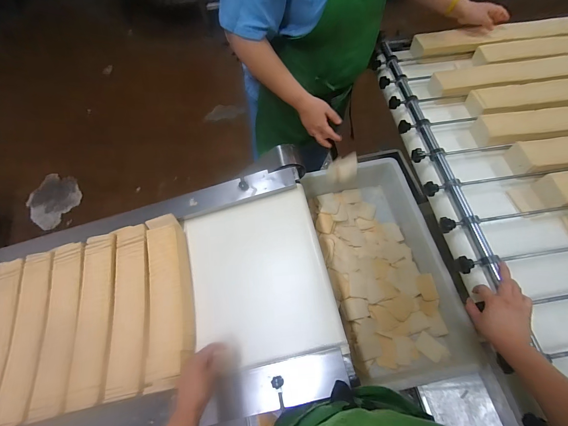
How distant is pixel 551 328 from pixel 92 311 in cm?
102.3

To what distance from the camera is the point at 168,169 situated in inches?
82.72

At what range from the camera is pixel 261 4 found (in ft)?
2.04

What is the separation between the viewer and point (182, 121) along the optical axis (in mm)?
2313

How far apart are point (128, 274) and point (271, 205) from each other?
1.286 feet

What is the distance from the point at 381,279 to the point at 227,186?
554 millimetres

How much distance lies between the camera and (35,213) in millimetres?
1907

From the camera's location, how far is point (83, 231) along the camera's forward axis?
793 millimetres

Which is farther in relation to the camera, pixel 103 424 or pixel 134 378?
pixel 103 424

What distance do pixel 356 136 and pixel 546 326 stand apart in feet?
3.02

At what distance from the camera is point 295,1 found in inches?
25.26

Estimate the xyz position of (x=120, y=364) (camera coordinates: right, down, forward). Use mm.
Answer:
(-350, 324, 605)

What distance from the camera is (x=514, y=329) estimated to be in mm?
482

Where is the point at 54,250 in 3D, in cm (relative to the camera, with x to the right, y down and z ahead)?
(-60.2, 9.9, 74.2)

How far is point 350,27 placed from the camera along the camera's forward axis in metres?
0.71

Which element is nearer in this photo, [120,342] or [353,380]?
[353,380]

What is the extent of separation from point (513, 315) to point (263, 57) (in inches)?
29.61

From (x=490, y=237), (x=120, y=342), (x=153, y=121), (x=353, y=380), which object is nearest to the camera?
(x=353, y=380)

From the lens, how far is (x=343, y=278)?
856mm

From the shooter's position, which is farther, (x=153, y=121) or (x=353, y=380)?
(x=153, y=121)

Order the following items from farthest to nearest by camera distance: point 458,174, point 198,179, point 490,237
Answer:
point 198,179 > point 490,237 > point 458,174

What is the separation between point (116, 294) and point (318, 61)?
78.8cm

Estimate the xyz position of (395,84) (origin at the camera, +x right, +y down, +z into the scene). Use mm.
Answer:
(343, -397, 872)
